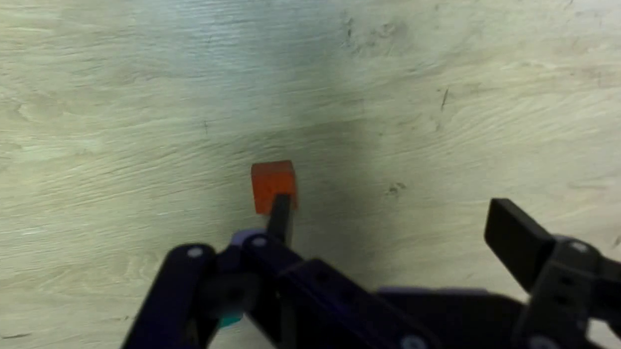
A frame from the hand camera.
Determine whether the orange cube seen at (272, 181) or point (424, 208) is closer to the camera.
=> the orange cube seen at (272, 181)
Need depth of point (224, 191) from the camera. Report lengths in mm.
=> about 360 millimeters
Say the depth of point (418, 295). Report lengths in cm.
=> about 9.5 centimeters
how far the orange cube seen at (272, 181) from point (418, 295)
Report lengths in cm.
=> about 23.4 centimeters
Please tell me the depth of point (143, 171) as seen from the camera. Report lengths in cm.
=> about 34.4 centimeters
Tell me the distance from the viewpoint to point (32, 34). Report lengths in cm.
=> about 30.5 centimeters
